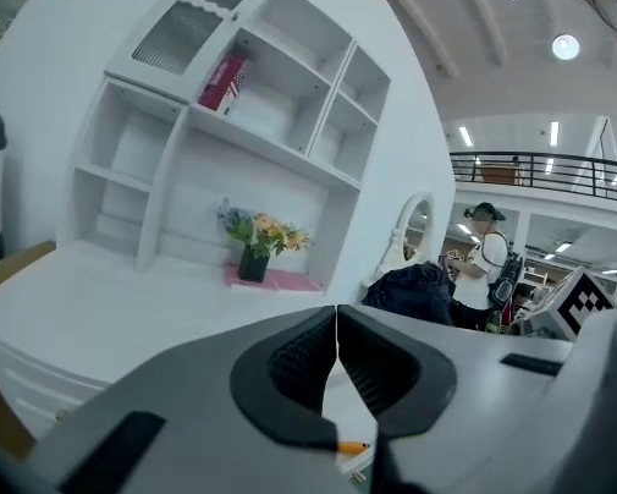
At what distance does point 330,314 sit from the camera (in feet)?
0.33

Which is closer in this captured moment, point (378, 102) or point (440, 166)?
point (378, 102)

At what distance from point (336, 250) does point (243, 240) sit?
40.8 centimetres

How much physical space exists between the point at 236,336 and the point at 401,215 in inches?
62.87

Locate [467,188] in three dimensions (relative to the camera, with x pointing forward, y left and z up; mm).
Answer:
(3232, -3704, 1264)

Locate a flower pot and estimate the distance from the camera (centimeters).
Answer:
(258, 245), 63.1 centimeters

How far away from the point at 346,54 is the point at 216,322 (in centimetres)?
108.3

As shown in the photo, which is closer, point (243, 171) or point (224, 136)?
point (224, 136)

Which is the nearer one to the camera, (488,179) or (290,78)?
(290,78)

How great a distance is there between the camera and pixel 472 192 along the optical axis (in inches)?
124.47

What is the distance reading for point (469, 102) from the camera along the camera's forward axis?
289.1 centimetres

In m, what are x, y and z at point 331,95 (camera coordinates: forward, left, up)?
(0.567, -0.076, 0.582)

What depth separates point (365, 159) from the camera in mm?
755

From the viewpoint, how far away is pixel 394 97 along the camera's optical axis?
100.7cm

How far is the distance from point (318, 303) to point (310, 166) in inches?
22.38

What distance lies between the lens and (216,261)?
783 millimetres

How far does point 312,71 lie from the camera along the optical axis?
0.50 m

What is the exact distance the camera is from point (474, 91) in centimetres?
260.2
